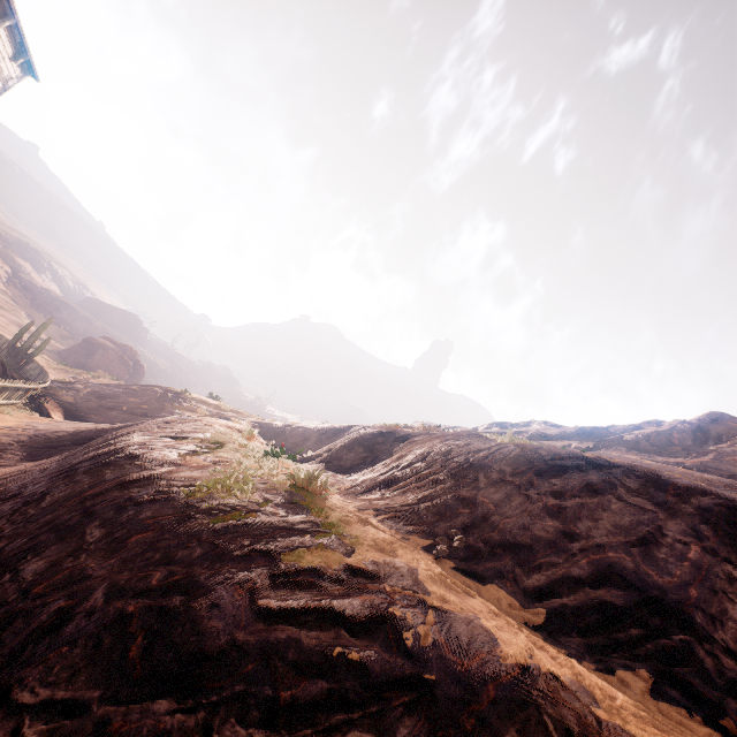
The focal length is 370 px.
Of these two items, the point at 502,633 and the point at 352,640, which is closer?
the point at 352,640

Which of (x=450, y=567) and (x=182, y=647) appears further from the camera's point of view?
(x=450, y=567)

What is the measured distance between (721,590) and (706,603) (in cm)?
32

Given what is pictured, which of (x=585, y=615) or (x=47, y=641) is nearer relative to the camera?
(x=47, y=641)

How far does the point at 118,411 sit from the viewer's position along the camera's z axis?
19.2 meters

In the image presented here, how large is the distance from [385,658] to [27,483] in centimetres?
543

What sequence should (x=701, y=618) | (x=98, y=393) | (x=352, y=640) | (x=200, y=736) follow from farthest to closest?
(x=98, y=393), (x=701, y=618), (x=352, y=640), (x=200, y=736)

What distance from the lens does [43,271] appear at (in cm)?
6762

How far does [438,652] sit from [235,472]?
10.3 feet

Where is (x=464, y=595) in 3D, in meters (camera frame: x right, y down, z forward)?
(0.83, 1.96, 3.17)

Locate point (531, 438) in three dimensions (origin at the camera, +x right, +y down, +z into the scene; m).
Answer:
(12.08, 5.16, 27.31)

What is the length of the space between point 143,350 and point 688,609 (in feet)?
267

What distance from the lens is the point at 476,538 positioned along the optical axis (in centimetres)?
501

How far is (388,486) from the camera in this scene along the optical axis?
707cm

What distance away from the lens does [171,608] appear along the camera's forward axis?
2.52 m

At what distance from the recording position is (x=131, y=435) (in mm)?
6320

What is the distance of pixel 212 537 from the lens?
3.26 metres

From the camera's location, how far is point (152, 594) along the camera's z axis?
2670 mm

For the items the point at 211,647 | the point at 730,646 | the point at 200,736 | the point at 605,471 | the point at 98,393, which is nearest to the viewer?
the point at 200,736

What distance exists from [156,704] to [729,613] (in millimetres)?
5228

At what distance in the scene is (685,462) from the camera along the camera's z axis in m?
19.7

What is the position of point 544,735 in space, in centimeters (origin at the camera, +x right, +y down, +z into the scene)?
(97, 202, 203)

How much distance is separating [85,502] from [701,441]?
31135mm
